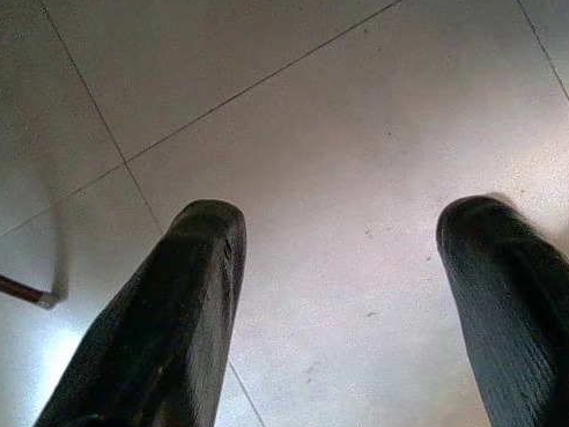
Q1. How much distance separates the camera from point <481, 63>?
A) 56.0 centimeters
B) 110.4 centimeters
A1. A) 56.0 centimeters

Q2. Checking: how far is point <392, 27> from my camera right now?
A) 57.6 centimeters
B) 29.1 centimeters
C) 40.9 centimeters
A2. A) 57.6 centimeters

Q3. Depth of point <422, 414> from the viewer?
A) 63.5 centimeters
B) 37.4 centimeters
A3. A) 63.5 centimeters

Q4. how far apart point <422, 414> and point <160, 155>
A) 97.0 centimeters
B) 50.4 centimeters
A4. B) 50.4 centimeters

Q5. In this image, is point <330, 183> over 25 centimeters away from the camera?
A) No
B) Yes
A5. B) Yes

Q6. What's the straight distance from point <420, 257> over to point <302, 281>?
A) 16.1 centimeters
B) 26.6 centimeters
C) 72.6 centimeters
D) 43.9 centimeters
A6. A) 16.1 centimeters

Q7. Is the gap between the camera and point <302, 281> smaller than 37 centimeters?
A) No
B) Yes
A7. A) No

